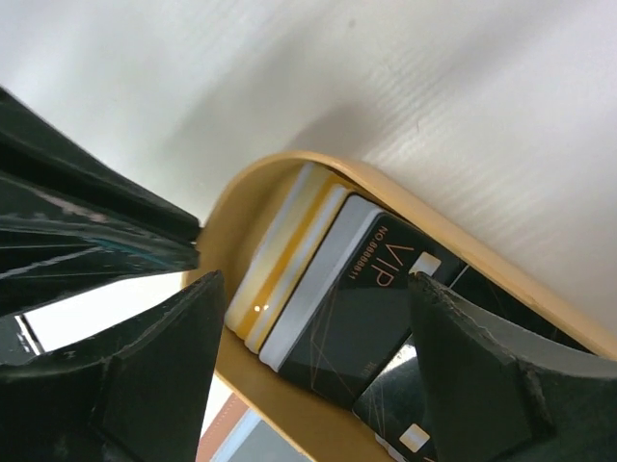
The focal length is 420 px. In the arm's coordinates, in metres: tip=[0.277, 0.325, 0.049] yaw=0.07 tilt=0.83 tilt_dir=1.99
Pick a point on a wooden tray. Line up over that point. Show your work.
Wooden tray: at (325, 432)
Where the gripper would land: (325, 272)
Offset right in the image ≈ 0.003 m
Offset up in the image ≈ -0.061 m
Image right, in the arm's axes = (cos(yaw), sin(yaw)) = (cos(0.07), sin(0.07)) = (0.998, 0.070)
Image up, in the arm's axes = (-sin(yaw), cos(yaw)) = (-0.070, 0.998)
Move = offset right × image right + offset up × image up = 0.003 × (0.998, 0.070) + (-0.061) × (-0.070, 0.998) = (0.007, -0.061) m
New position = tip + move = (0.277, 0.325) + (0.007, -0.061) = (0.284, 0.264) m
Length of the move = √(0.007² + (-0.061)²) = 0.061 m
Already lined up (within 0.02 m)? 0.061 ≥ 0.02, so no
